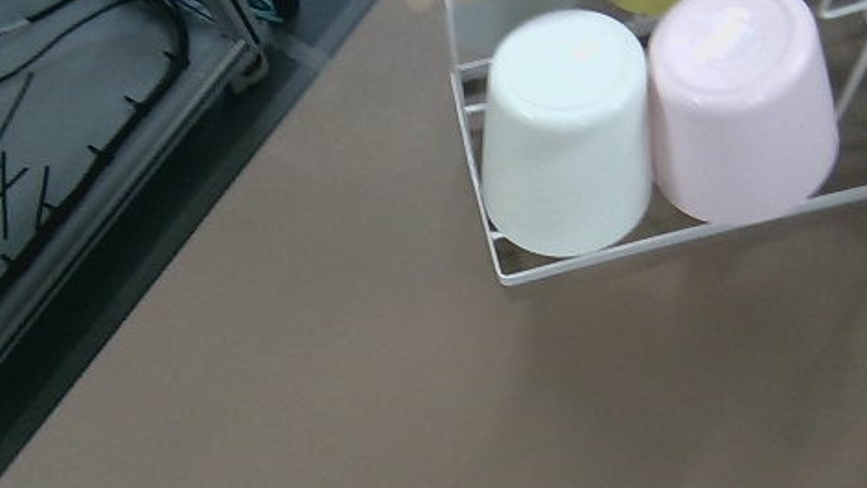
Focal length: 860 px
Side to side, the width of the cup near 564,164 is about 6.1 cm.
The camera is separated from the cup near 564,164 by 32.1 cm.
Measured end to end, the cup near 564,164 is approximately 10.0 cm.
